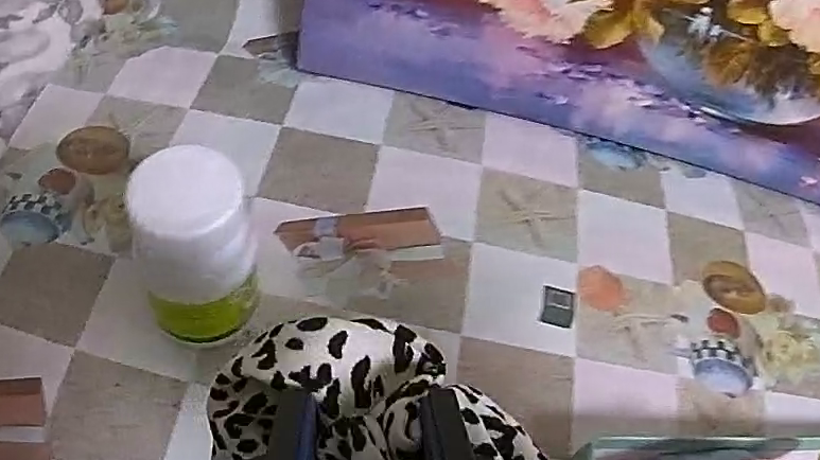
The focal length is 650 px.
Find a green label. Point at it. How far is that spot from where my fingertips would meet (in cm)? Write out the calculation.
Where the fingertips would meet: pixel (359, 412), depth ≈ 13.1 cm
Green label: pixel (212, 320), depth ≈ 30.0 cm
Forward = object depth - fingertip depth = 30.0 - 13.1 = 16.9 cm
Right of the fingertips ≈ -6.9 cm
Down from the fingertips ≈ 0.2 cm
Total distance = √(forward² + right² + down²) = √(16.9² + (-6.9)² + 0.2²) = 18.3 cm
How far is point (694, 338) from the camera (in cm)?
35.8
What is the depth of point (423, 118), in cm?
44.0
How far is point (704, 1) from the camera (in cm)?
36.8
